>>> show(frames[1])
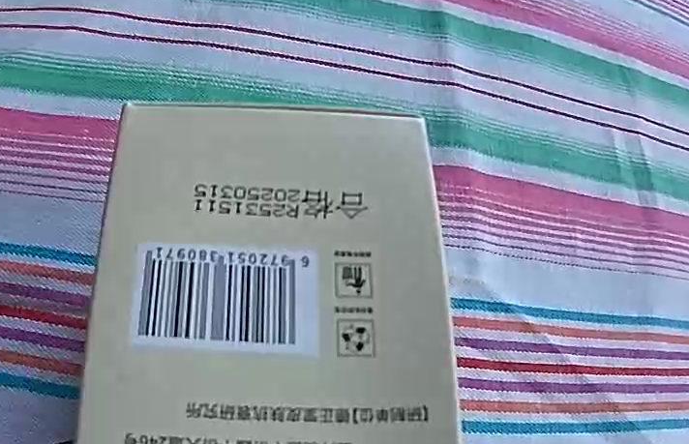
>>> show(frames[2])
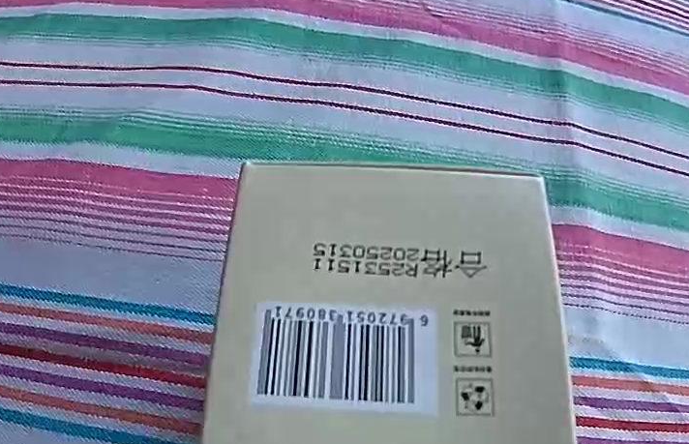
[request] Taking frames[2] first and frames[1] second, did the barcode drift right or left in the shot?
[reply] left
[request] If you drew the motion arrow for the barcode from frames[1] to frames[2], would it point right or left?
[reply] right
